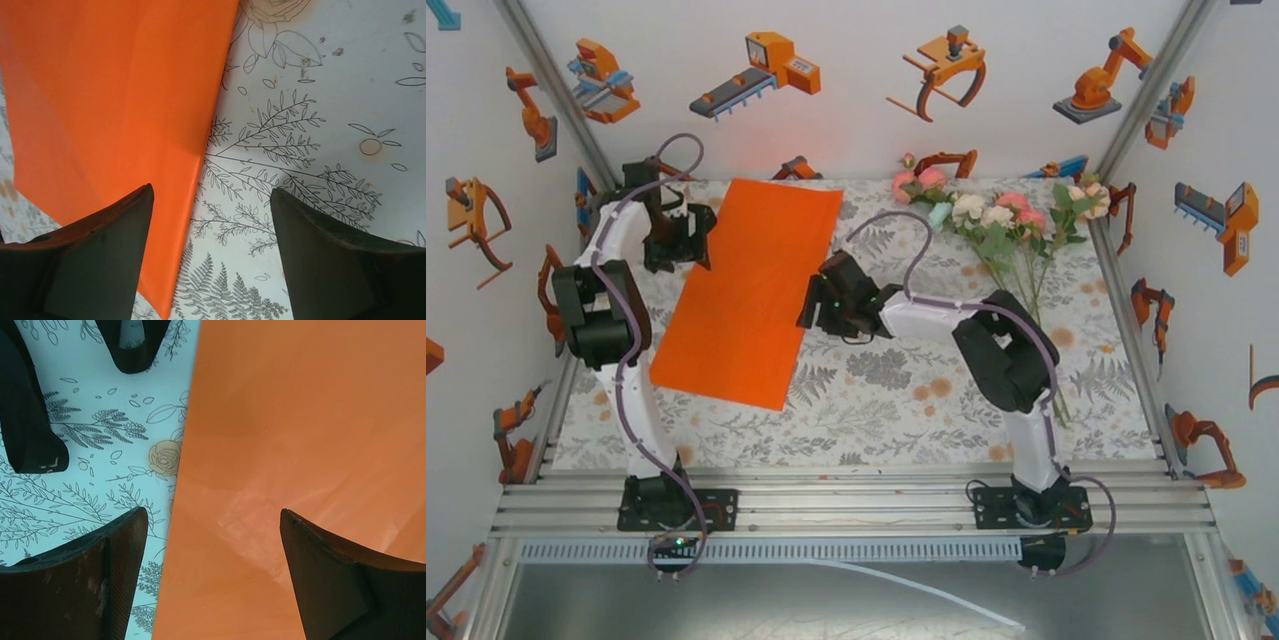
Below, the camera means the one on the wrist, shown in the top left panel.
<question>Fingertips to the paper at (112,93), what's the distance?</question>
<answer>Around 11.7 centimetres, I'd say.</answer>
